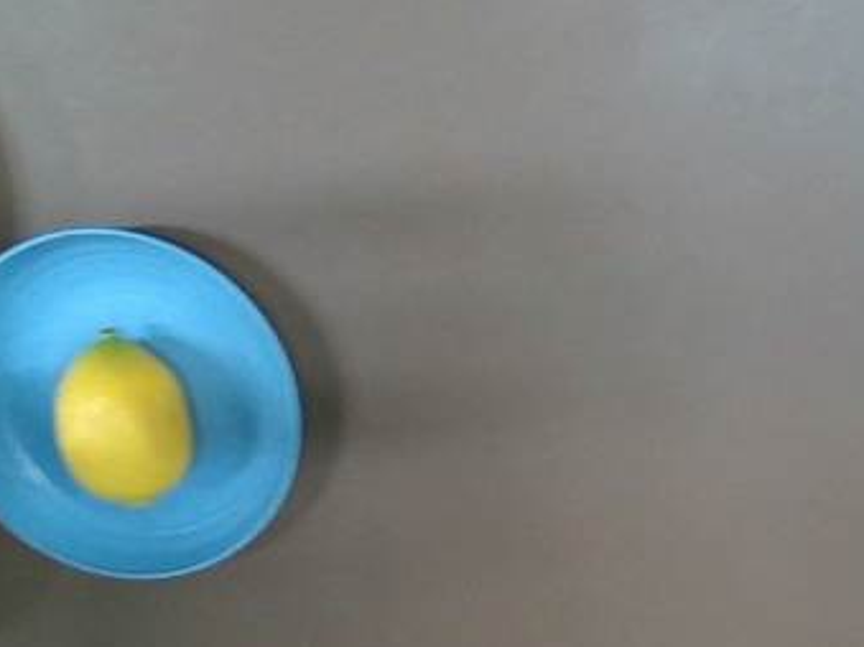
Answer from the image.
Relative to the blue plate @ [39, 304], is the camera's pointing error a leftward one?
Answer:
no
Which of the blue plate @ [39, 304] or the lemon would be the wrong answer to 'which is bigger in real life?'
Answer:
the lemon
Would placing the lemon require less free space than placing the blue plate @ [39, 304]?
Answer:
yes
